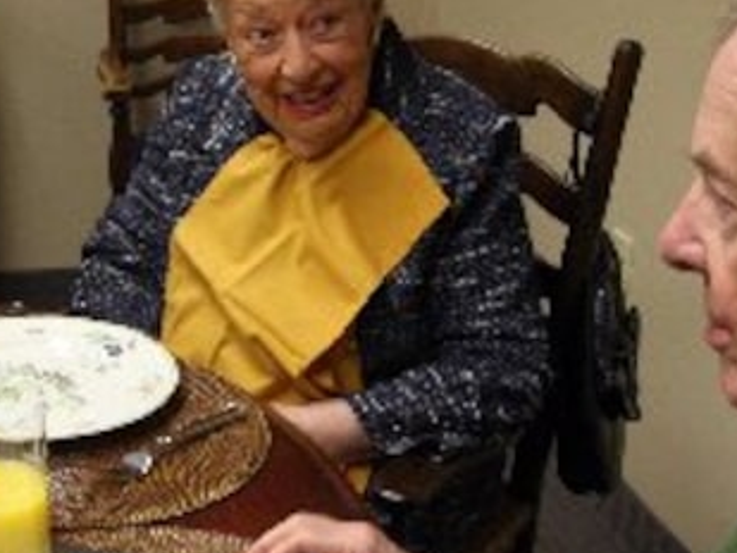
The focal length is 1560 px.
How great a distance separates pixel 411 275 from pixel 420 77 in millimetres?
254

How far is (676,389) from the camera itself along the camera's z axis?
9.56 feet

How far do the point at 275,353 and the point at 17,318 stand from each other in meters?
0.35

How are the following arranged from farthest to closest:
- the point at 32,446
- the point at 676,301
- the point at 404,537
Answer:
1. the point at 676,301
2. the point at 404,537
3. the point at 32,446

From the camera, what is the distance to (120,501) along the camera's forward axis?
141cm

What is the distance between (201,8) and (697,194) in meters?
2.65

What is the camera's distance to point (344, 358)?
1.98 metres

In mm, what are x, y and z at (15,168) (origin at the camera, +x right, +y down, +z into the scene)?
(-894, -277, 3906)

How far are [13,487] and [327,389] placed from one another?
76cm

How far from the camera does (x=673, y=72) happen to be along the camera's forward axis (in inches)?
112

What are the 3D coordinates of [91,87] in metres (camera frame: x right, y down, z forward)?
(-0.69, -0.47, 3.88)

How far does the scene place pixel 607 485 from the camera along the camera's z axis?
2.12 metres

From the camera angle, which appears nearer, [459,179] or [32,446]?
[32,446]

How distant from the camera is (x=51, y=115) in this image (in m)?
3.88

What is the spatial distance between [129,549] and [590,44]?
2.05 metres

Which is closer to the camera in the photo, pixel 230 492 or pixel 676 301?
pixel 230 492

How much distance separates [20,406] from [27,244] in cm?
248

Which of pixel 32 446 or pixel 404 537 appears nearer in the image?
pixel 32 446

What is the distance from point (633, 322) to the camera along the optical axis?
6.94 feet

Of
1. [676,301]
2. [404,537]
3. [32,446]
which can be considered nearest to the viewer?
[32,446]

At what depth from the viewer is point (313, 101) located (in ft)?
6.32

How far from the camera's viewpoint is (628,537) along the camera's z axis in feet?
10.1

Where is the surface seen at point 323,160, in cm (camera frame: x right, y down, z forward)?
(-6, -14, 198)
